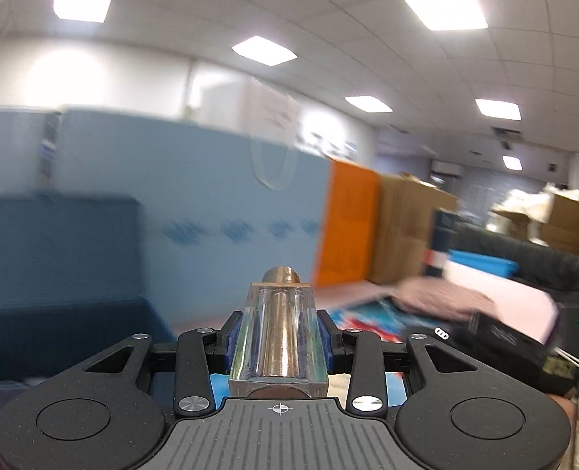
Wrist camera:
Input: Which one is more in the foreground, the light blue box near 202,194 or the spot at pixel 436,87?
Output: light blue box near 202,194
Input: distance camera the spot at pixel 165,13
(Unit: m) Number only.
Output: 2.2
Input: Note to self: check how much farther the spot at pixel 501,208 is from the camera than the spot at pixel 97,235. (Unit: m) Number only.
Output: 1.4
Input: Measure the light blue box near 202,194 to the spot at pixel 532,265, straight line. (Unit: m) Number only.
Output: 1.7
Input: Between the spot at pixel 266,29 and the spot at pixel 532,265, which is nearer the lens?
Output: spot at pixel 532,265
Input: how about the spot at pixel 313,202, is it farther than 0.98 metres from the camera
Output: No
